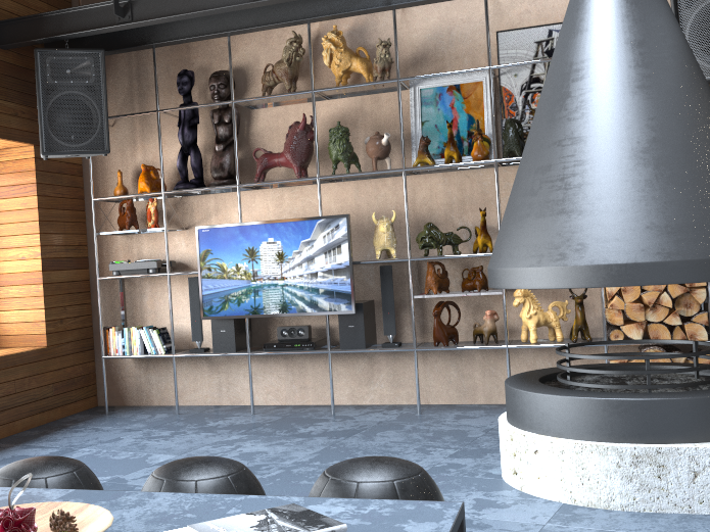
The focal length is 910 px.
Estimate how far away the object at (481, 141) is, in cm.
571.2
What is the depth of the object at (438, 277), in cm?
583.5
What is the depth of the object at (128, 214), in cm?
662.4
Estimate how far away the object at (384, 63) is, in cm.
586.4
